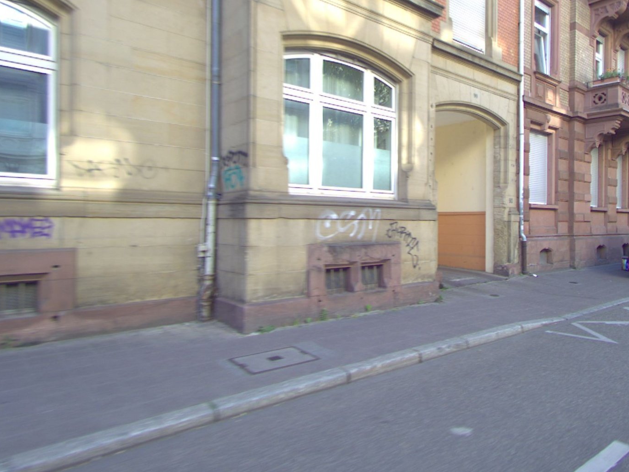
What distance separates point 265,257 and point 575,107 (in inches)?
467

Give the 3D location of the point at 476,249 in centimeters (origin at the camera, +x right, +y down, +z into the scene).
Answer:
(453, 38, 1241)

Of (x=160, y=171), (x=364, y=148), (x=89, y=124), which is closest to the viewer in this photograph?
(x=89, y=124)

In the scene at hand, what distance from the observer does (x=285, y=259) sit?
6.24 meters

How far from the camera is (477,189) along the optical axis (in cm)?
1237

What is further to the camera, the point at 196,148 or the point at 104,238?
the point at 196,148

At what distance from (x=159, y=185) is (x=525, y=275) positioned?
29.6 feet

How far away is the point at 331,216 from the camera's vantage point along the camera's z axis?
262 inches

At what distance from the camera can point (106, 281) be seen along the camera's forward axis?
19.5ft

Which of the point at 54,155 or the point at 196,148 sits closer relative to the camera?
the point at 54,155

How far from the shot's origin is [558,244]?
12.8 m

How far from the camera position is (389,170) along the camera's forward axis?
7991 millimetres

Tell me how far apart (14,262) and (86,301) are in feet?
2.81

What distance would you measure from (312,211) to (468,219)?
755 centimetres

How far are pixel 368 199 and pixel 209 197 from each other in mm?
2406

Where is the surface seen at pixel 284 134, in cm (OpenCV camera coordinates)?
(-42, -141, 660)

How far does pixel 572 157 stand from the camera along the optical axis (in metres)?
13.3

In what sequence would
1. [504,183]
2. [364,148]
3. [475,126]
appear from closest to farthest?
1. [364,148]
2. [504,183]
3. [475,126]

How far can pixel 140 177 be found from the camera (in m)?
6.19

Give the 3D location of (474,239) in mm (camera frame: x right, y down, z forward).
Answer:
(4481, 106, 12491)

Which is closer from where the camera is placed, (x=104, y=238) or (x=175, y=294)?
(x=104, y=238)

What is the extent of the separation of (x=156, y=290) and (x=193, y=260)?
1.99 feet

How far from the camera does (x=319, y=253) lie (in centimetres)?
655
